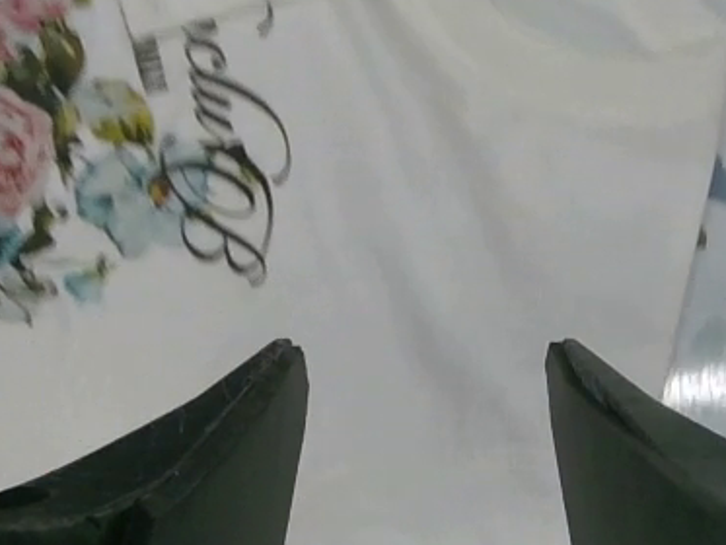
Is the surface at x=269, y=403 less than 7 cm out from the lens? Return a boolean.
false

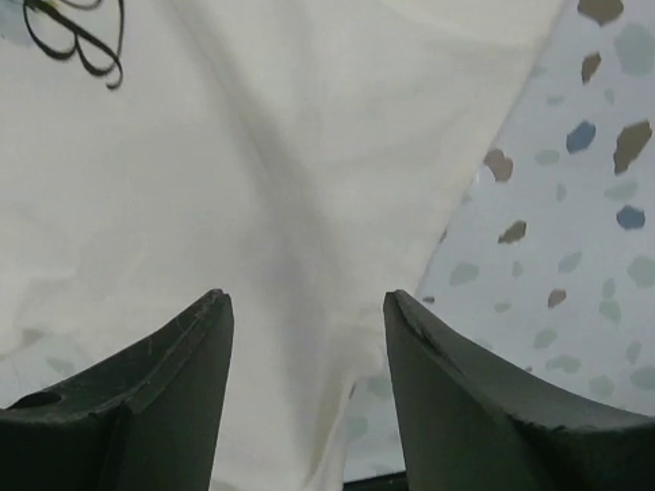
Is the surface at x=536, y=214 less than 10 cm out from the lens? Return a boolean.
false

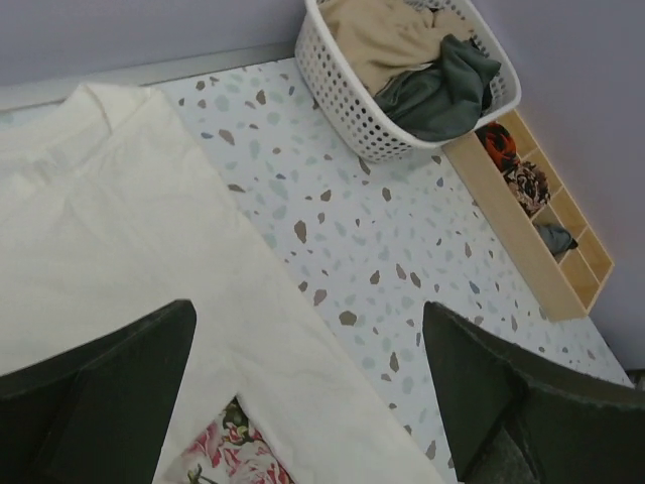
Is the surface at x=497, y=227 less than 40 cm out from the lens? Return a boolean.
false

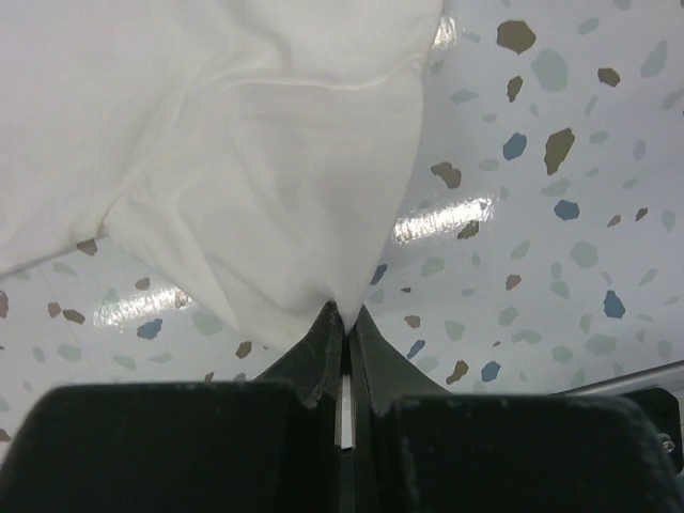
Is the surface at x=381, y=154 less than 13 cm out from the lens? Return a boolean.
false

